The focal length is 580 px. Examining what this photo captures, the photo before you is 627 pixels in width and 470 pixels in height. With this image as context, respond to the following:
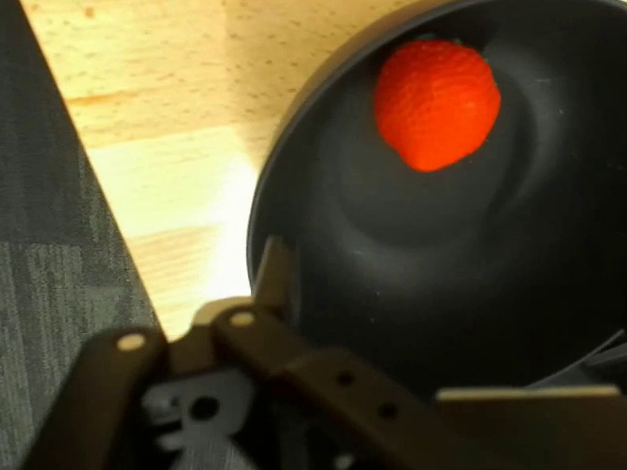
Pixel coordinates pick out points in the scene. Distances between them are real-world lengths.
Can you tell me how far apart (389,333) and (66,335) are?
1293 mm

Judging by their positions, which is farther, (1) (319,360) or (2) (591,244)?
(2) (591,244)

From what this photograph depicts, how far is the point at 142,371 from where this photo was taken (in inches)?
3.98

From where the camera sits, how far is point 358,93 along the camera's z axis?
226mm

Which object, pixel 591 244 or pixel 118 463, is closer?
pixel 118 463

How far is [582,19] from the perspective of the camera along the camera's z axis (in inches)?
6.97

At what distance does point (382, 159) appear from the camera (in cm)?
24.7

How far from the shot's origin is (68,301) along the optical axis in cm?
134.0

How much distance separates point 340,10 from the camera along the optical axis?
214mm

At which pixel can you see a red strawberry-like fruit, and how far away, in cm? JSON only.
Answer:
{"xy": [436, 106], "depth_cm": 19.3}

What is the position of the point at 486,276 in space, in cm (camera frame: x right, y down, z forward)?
(8.3, 2.0, 27.2)

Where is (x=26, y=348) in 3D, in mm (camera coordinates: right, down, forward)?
(-652, 260, 1400)

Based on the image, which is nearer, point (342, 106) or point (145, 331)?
point (145, 331)

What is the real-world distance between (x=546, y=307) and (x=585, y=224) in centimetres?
4.1

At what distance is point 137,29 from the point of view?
0.689 ft

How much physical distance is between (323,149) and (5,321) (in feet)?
4.340

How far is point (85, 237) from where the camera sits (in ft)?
4.118

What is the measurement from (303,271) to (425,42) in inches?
3.99
